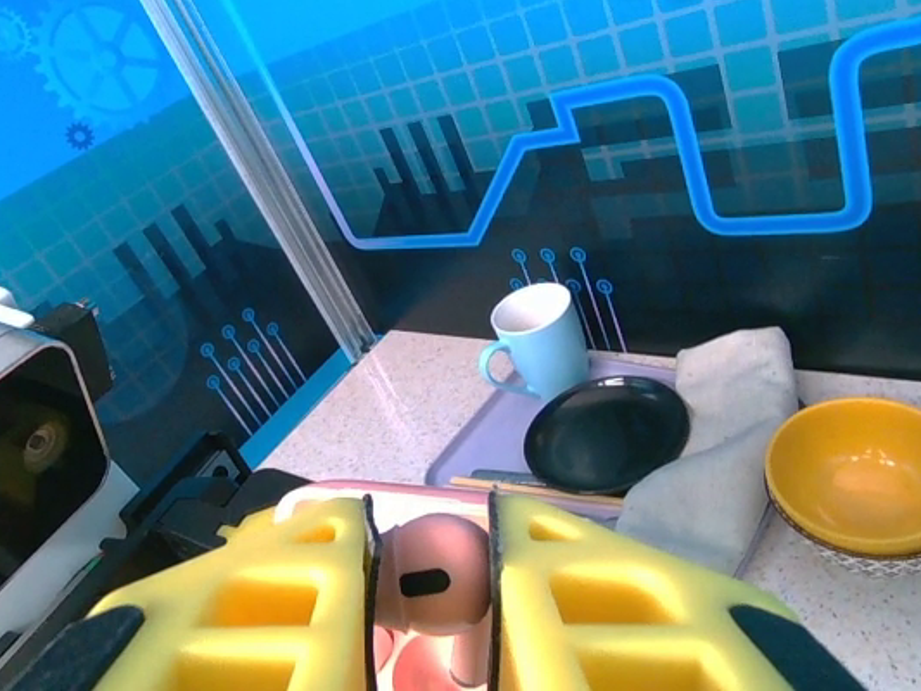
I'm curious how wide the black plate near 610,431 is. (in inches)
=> ~5.8 in
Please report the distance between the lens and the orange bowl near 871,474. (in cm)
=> ~45.3 cm
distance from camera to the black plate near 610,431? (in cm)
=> ~61.8 cm
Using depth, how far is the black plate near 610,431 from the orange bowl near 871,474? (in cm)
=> ~21.1 cm
